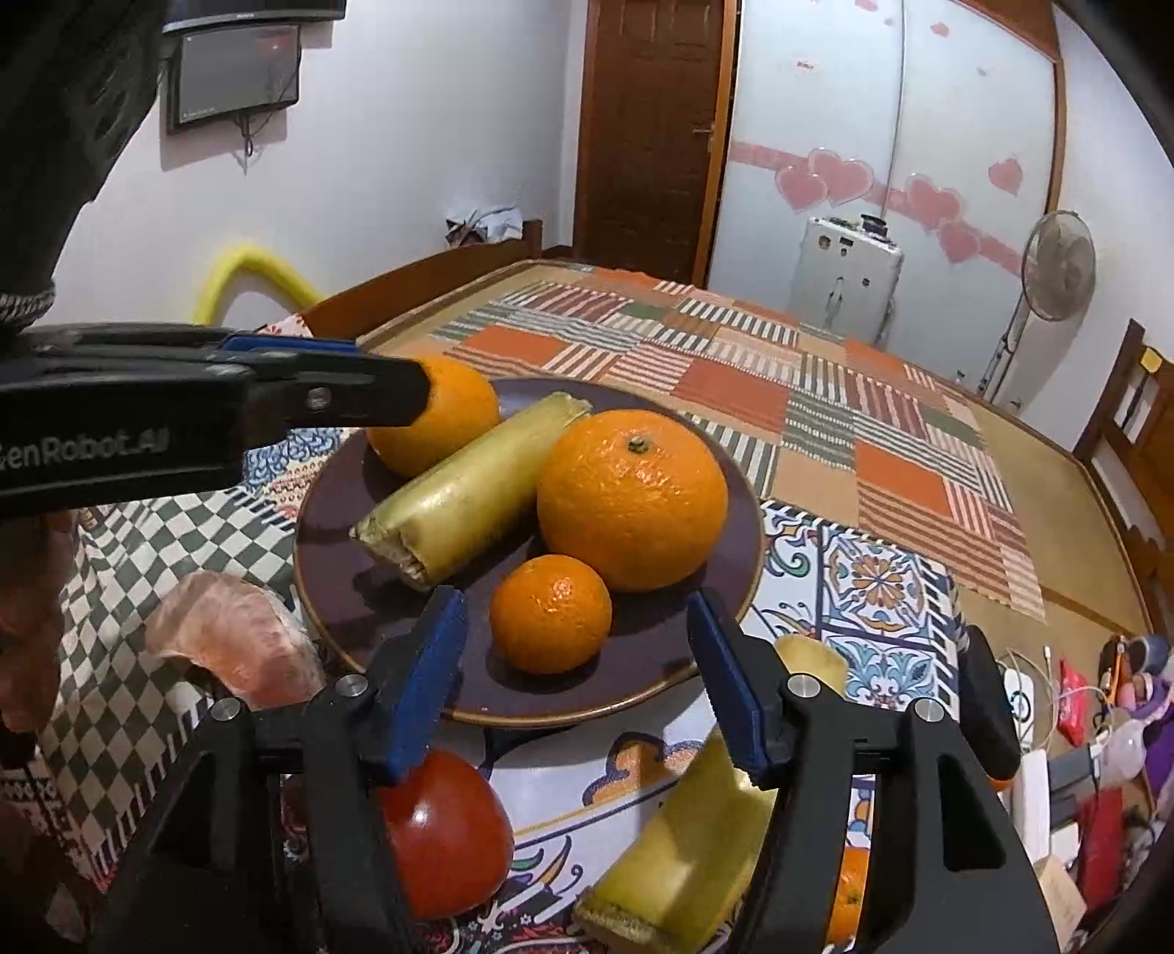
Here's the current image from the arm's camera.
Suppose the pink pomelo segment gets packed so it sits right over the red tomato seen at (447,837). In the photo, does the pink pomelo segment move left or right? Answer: right
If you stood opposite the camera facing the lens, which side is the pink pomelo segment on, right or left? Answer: right
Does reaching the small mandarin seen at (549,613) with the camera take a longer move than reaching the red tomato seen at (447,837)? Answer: yes
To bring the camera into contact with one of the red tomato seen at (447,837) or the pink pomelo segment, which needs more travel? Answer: the pink pomelo segment
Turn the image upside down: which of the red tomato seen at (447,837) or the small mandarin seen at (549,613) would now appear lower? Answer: the small mandarin
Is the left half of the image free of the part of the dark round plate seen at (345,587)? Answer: no
